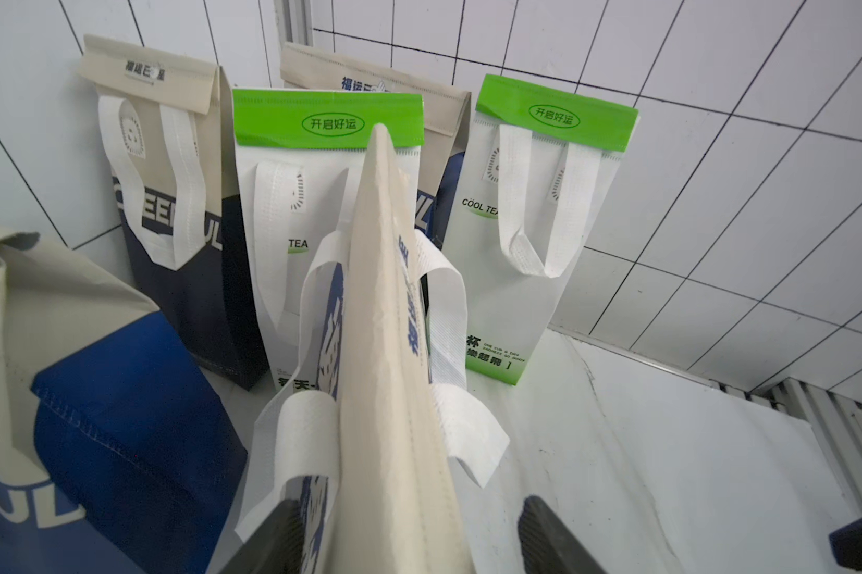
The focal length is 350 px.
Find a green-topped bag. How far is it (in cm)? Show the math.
Position in the image: (540, 227)
Edge pixels: (486, 374), (562, 91)
Apparent span = √((562 − 486)² + (374 − 91)²) = 293 px
True span ≈ 26.1 cm
Depth = focal length × true span / apparent span = 350 × 26.1 / 293 = 31.2 cm
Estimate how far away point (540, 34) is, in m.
0.35
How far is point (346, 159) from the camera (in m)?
0.23
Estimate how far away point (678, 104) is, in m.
0.34
